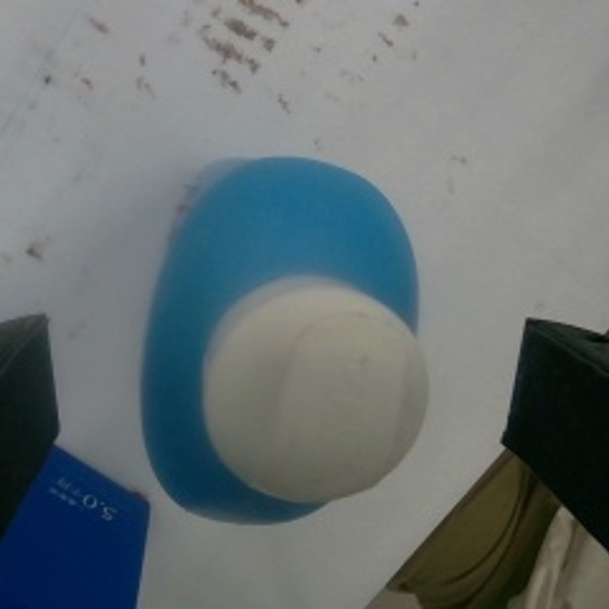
The real-world width of the white cap is close to 30 millimetres.
